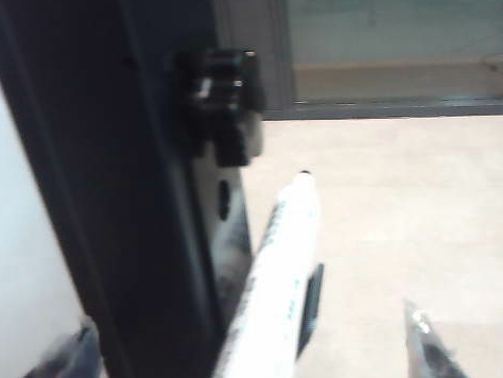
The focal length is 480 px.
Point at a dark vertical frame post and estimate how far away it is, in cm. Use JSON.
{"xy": [109, 156], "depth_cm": 8.1}
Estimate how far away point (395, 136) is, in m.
2.065
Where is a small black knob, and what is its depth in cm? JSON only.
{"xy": [220, 98], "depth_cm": 8.5}
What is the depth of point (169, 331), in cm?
9.9
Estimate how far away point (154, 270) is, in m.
0.092
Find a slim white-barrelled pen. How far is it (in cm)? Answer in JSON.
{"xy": [276, 296], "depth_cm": 10.9}
